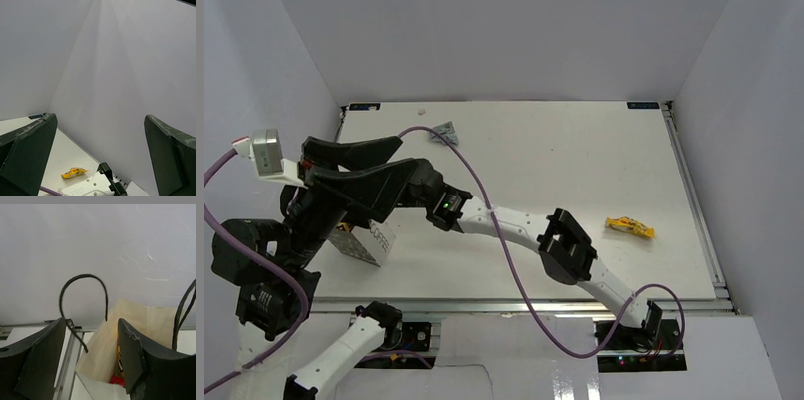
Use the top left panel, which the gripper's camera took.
Camera-to-wall seen at (99, 118) range? Round it. Use a full sentence.
The wall seen at (99, 118) is at a depth of 39 inches.
Say the depth of pixel (103, 154). Round it. Tell me briefly.
Pixel (103, 154) appears at a camera distance of 39 inches.
I'm trying to tell which is farther from the camera, pixel (72, 91) or pixel (137, 59). Use a full sentence.
Checking pixel (72, 91) against pixel (137, 59), the farther from the camera turns out to be pixel (72, 91).
Is pixel (72, 115) in excess of 30 inches from the lens?
Yep
What's the distance between the wall seen at (99, 118) and pixel (82, 153)? Round it. Use a full sentence.
The distance separating the wall seen at (99, 118) and pixel (82, 153) is roughly 9 inches.
